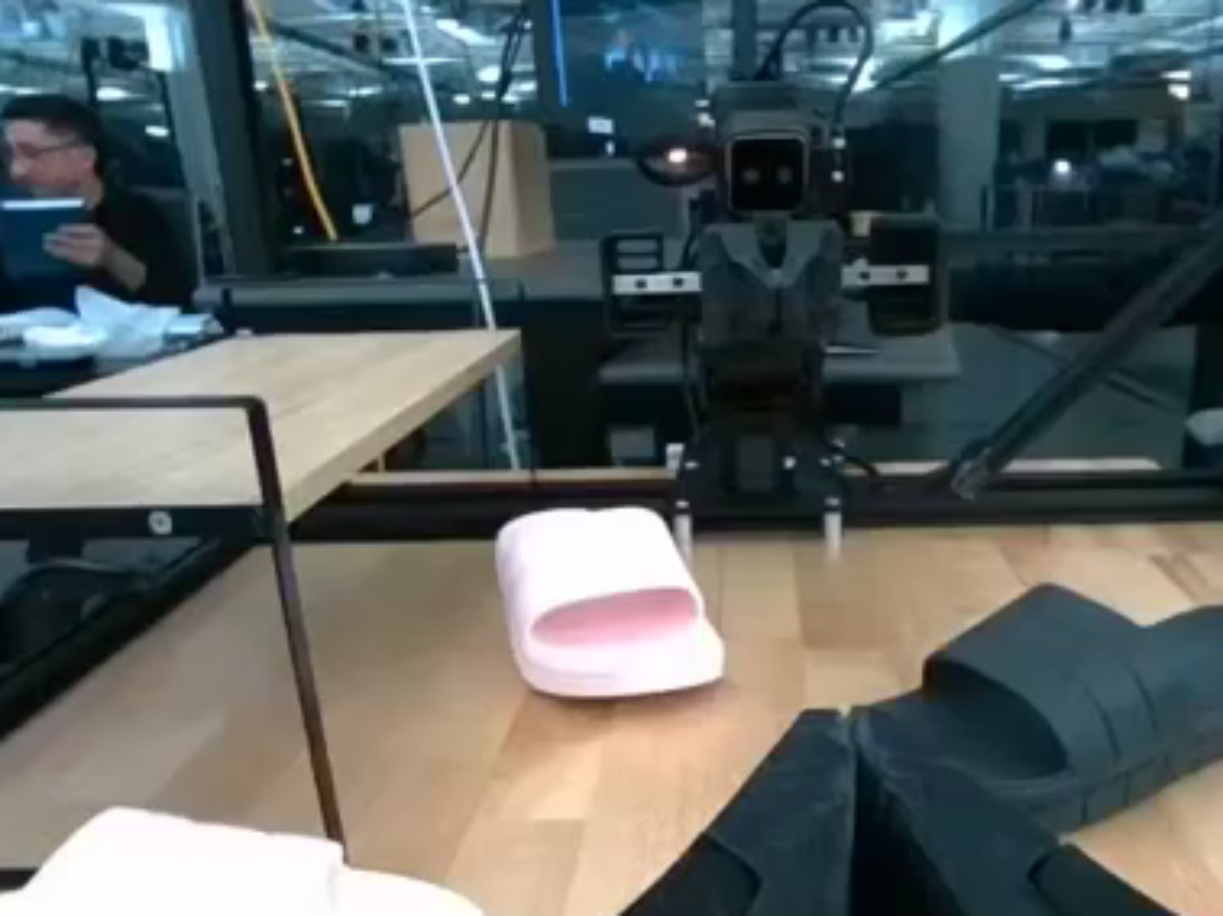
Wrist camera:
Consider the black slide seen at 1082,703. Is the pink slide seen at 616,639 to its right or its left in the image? Left.
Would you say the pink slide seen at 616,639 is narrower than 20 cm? Yes.
